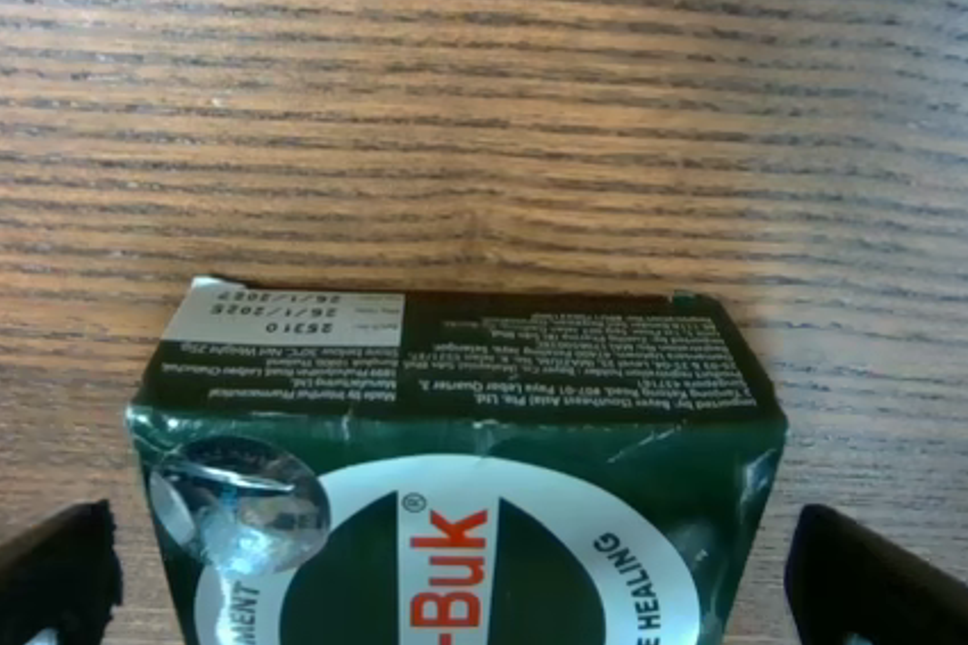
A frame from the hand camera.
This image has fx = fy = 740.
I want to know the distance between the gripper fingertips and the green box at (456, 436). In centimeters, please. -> Approximately 3.2 cm
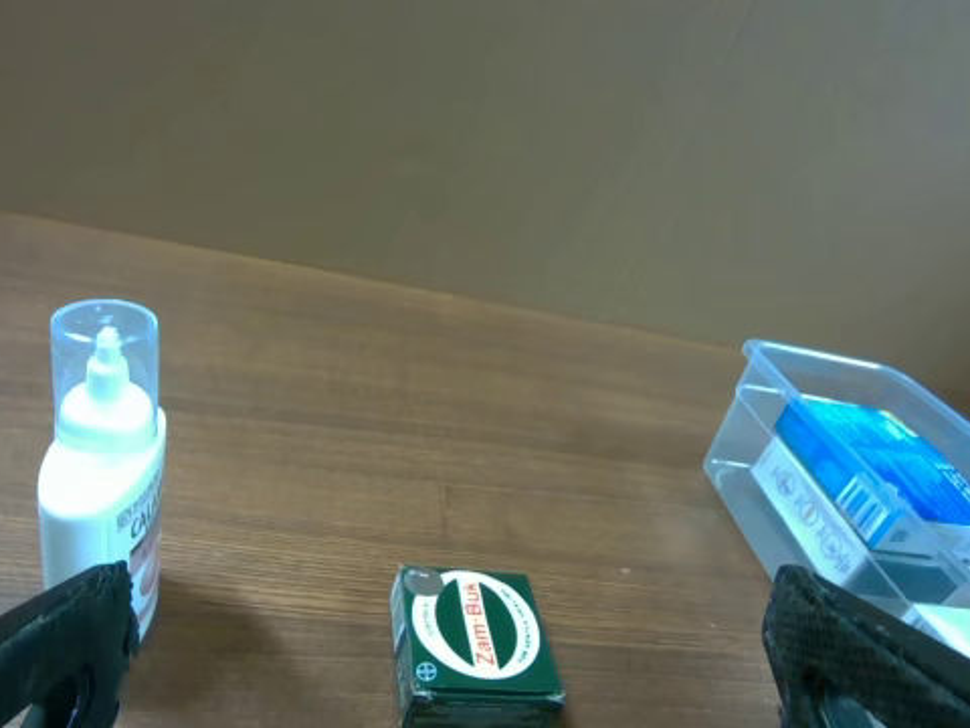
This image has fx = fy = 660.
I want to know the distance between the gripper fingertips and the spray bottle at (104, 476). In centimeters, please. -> Approximately 14.5 cm
